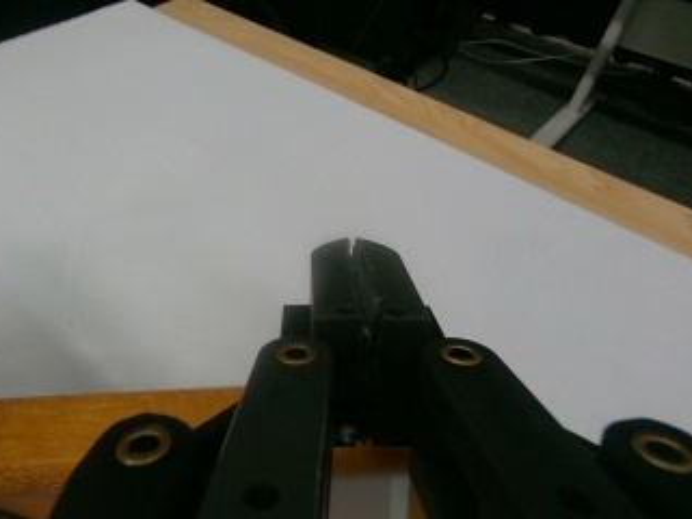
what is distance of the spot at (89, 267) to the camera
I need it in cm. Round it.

Maybe 29 cm.

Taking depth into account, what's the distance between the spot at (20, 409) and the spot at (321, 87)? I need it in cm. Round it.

Roughly 42 cm in a straight line.

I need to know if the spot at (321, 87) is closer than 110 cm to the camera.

Yes

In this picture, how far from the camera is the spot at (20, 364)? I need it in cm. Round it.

It's 24 cm away.

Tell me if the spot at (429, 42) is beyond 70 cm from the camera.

Yes

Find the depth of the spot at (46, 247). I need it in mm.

299 mm.

